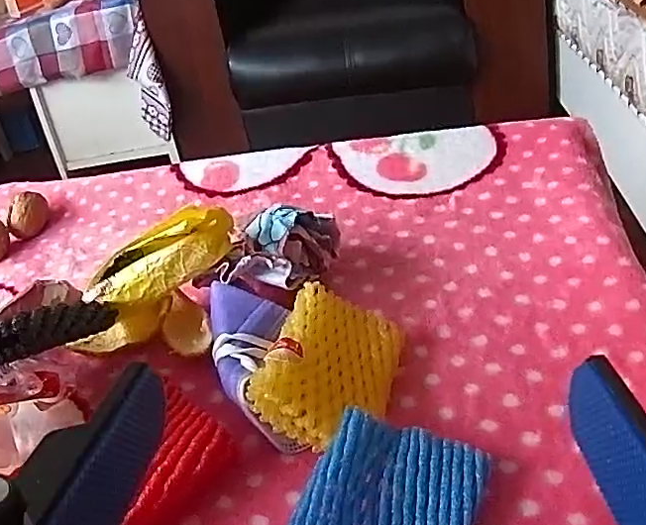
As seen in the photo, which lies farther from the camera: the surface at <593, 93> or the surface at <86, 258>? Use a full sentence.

Between the surface at <86, 258> and the surface at <593, 93>, the one that lies farther from the camera is the surface at <593, 93>.

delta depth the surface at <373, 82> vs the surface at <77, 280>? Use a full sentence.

The surface at <373, 82> sits deeper in the scene than the surface at <77, 280>, by 36.2 inches.

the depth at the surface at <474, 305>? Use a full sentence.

Looking through the camera, the surface at <474, 305> is about 11.7 inches away.

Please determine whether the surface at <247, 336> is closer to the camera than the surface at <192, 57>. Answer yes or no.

yes

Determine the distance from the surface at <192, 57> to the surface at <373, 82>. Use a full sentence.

The real-world distance between the surface at <192, 57> and the surface at <373, 82> is approximately 16.5 inches.

